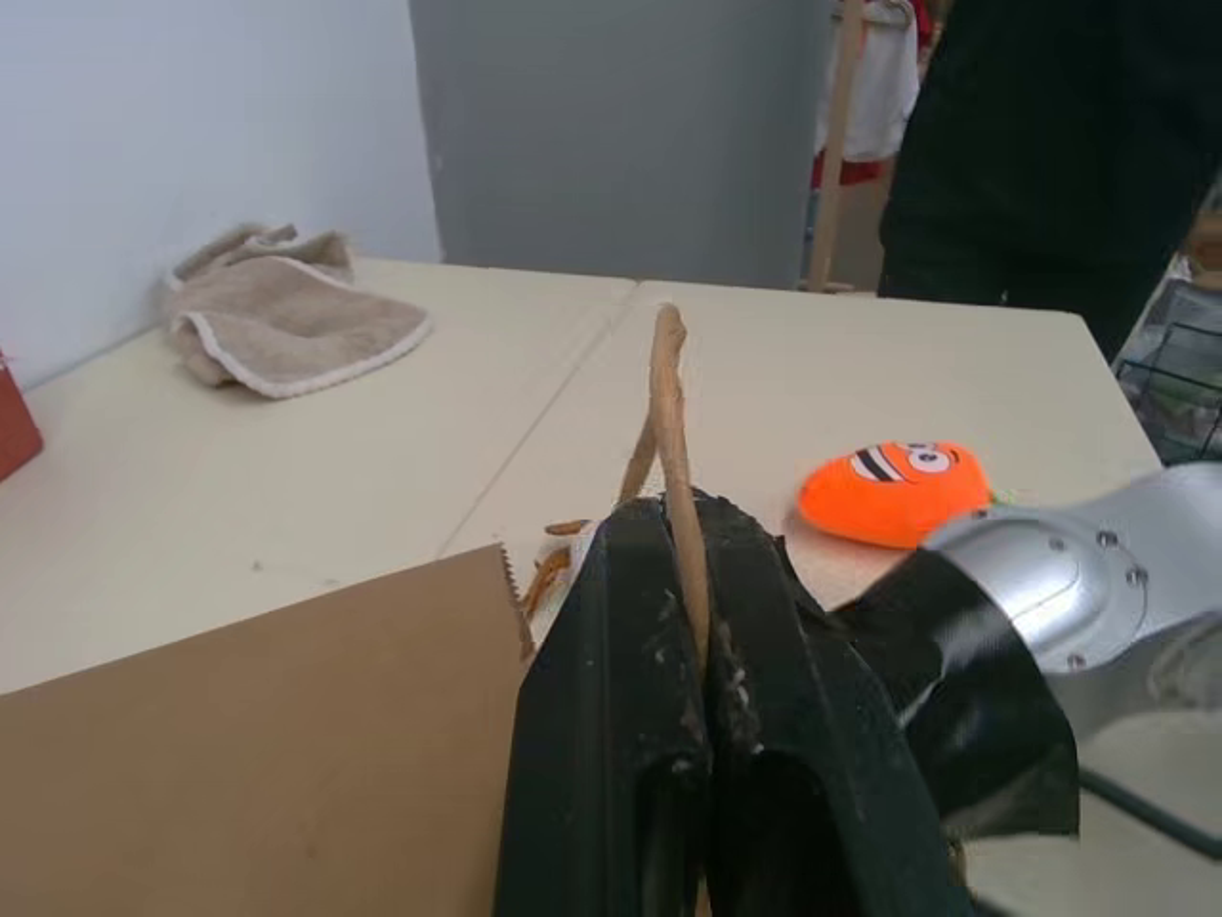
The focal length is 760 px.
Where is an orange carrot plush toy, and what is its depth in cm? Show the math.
Location: (884, 495)
Edge pixels: (800, 495), (990, 495)
Apparent span = 990 - 800 = 190 px
Real span ≈ 8.6 cm
Depth = focal length * real span / apparent span = 760 * 8.6 / 190 = 34.4 cm
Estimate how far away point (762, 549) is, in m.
0.073
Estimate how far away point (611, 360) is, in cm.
57.4
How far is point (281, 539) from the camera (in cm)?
40.6
